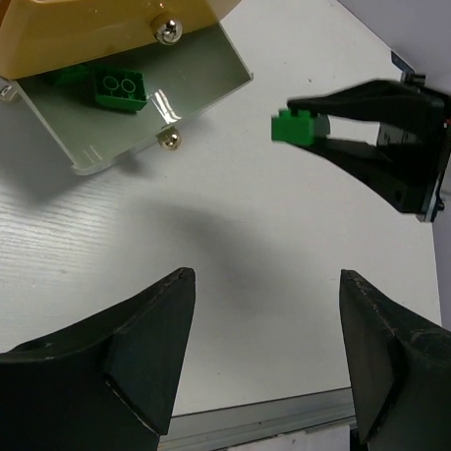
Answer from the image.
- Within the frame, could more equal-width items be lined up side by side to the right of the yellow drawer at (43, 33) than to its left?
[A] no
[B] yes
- [B]
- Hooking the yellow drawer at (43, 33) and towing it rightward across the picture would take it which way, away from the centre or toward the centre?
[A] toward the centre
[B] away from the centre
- [A]
